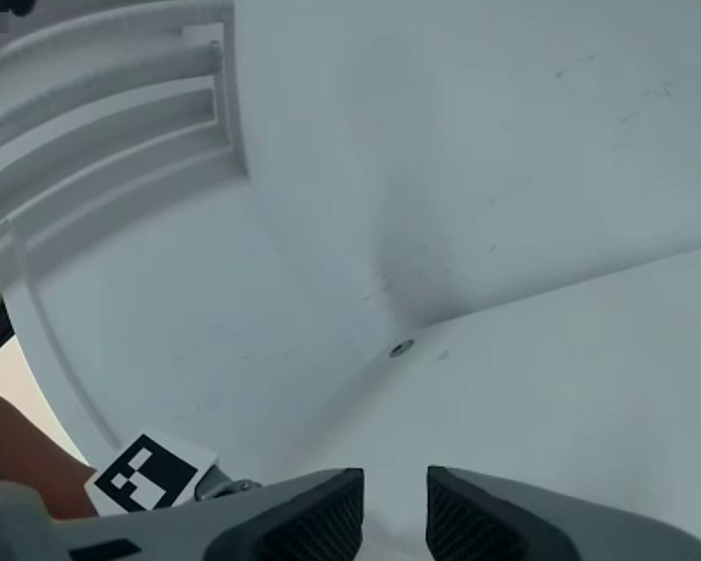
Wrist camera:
Looking through the camera, the point at <398, 493> is about 0.201 metres away.
Of the two, the point at <524, 423> and the point at <544, 128>, the one nearest the camera is the point at <524, 423>.
Measured from the camera, the point at <623, 454> is 0.094 metres away.
The z-distance from the camera to the point at <538, 440> is 0.156 metres.
The point at <402, 498> is at a depth of 0.191 metres.
The direct distance between the point at <538, 440> and the point at <398, 493> works out to 0.143 metres.
The depth of the point at <158, 260> is 0.904 metres.
